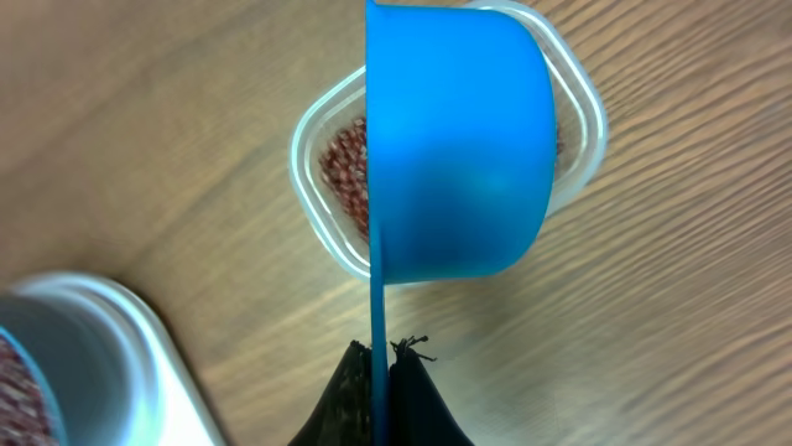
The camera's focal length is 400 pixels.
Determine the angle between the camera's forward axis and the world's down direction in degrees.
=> 5 deg
